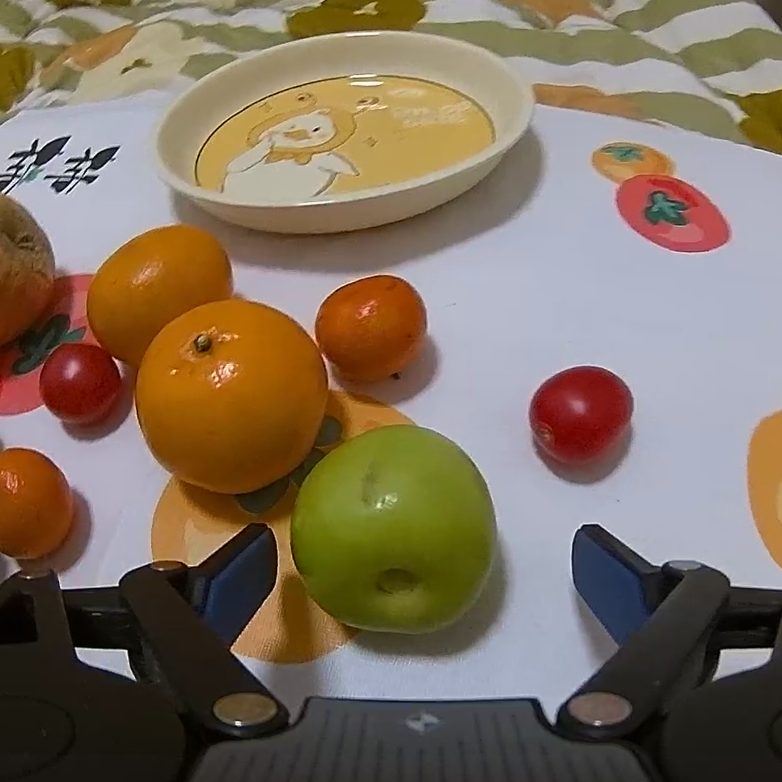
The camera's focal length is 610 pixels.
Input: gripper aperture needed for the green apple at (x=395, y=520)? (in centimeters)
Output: around 4.9 centimeters
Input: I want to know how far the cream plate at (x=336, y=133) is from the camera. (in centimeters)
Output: around 30.7 centimeters
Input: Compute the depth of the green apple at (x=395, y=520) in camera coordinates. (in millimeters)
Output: around 133 millimeters
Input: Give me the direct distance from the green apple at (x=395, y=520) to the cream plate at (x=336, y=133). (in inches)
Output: around 9.7 inches
